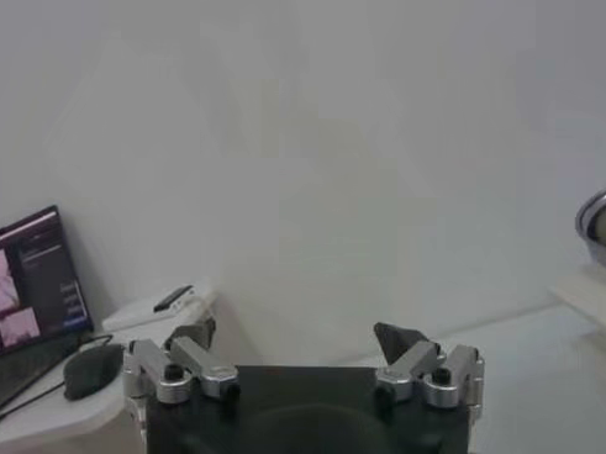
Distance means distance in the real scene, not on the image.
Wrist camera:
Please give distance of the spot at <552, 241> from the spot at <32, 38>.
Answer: 93.7cm
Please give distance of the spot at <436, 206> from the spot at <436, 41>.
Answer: 24.4cm
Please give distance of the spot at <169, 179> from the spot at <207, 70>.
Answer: 19.7cm
